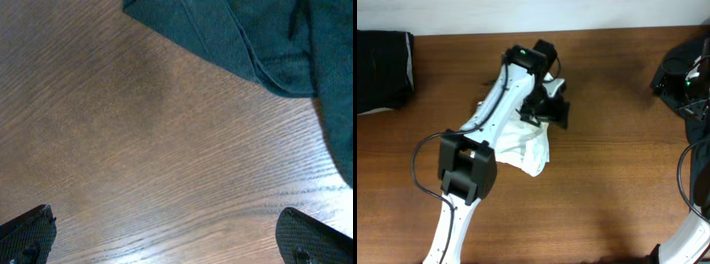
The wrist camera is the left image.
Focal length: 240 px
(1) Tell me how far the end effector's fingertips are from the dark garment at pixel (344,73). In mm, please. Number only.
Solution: 143
